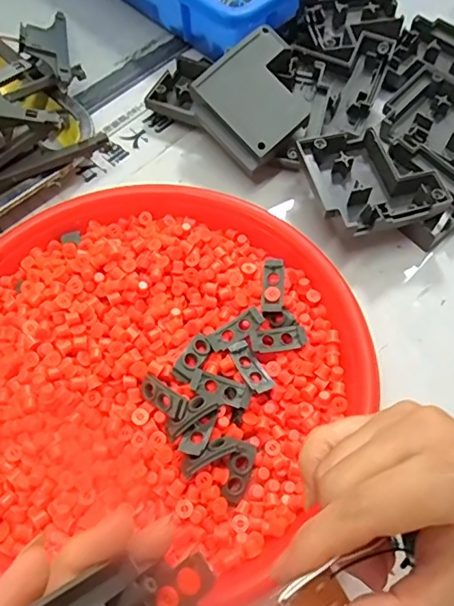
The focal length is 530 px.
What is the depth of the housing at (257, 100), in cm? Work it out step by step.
Edges: (201, 125), (289, 46)
True span ≈ 8.6 cm
Span in the image = sqrt((289 - 201)^2 + (125 - 46)^2) = 118 px
Depth = focal length * true span / span in the image = 530 * 8.6 / 118 = 38.6 cm
